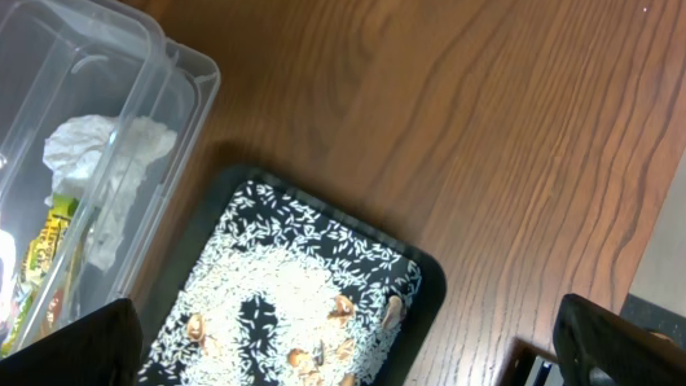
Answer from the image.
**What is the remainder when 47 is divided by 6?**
The remainder is 5.

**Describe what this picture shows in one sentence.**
A wooden table holds a black tray with a white pattern and some brownish scraps on it, next to a clear plastic container with crumpled white tissue and colourful wrappers inside.

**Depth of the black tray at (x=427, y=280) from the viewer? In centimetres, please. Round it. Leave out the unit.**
33

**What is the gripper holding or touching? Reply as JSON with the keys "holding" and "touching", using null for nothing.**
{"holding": null, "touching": null}

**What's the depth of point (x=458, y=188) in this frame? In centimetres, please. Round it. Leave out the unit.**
34

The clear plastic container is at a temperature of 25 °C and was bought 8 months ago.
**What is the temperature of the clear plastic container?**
The clear plastic container is at 25 °C.

